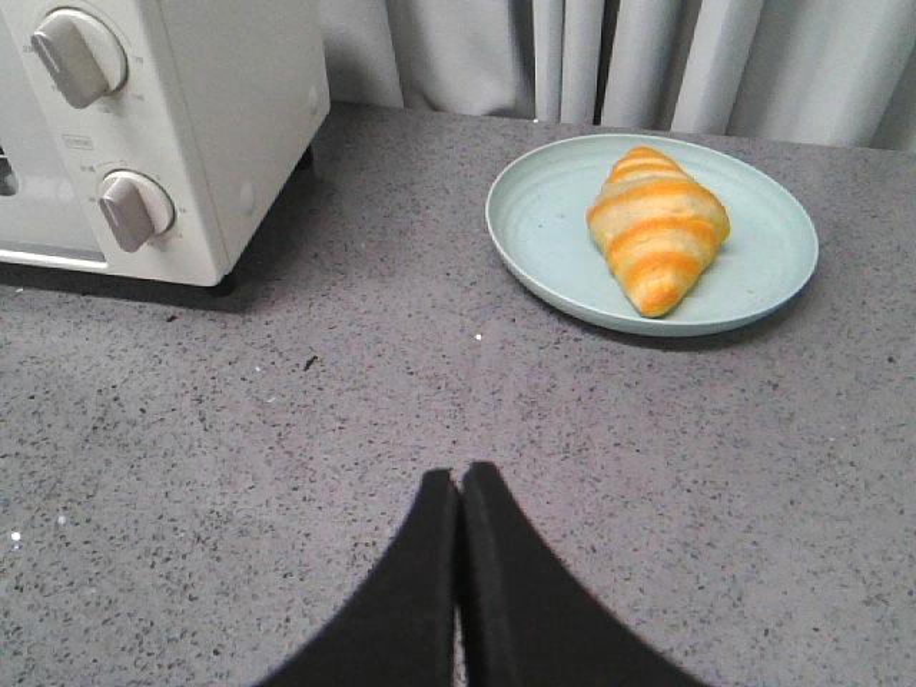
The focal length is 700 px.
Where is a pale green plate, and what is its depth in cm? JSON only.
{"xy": [544, 229], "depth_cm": 47.0}
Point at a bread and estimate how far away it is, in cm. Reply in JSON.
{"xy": [659, 226], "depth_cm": 40.8}
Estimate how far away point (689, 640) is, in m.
0.280
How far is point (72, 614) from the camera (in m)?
0.281
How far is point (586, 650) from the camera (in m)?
0.065
